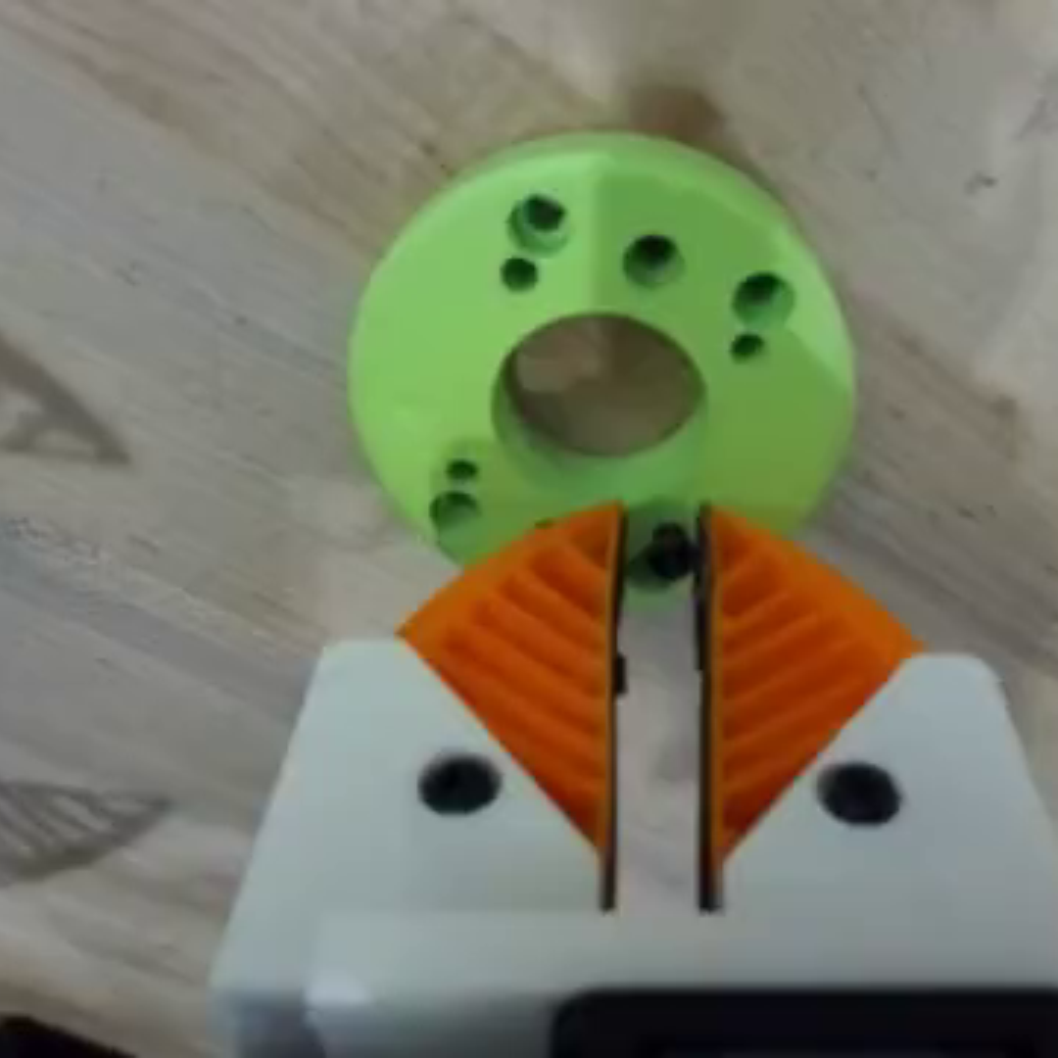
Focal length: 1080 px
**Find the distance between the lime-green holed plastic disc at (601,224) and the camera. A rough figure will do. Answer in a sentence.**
The estimated depth of the lime-green holed plastic disc at (601,224) from the camera is 18 cm.

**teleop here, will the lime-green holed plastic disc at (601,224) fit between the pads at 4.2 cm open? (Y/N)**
N

